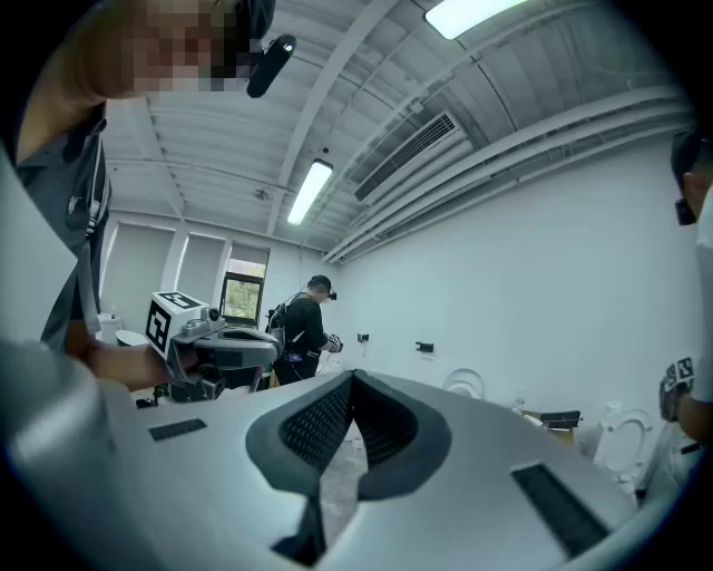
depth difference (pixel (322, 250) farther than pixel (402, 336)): 1.27 metres
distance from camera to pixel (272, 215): 2.15 metres
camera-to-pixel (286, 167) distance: 1.35 metres
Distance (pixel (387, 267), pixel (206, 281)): 3.01 metres
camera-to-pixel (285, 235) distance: 2.86 metres
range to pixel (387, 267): 2.38 metres
